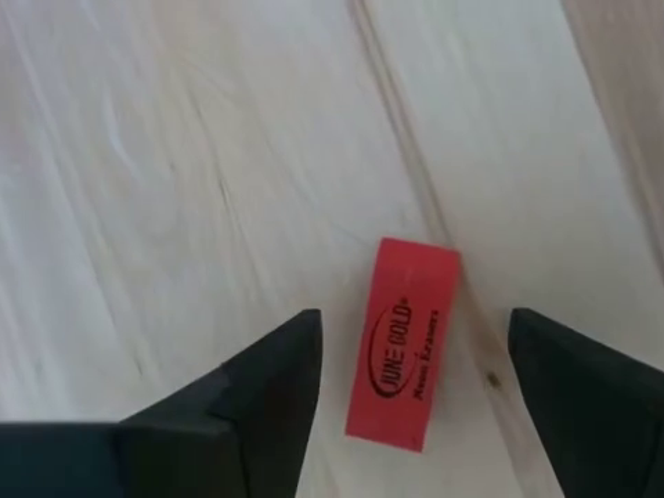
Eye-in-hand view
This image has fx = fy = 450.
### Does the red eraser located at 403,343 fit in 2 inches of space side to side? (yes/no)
Yes

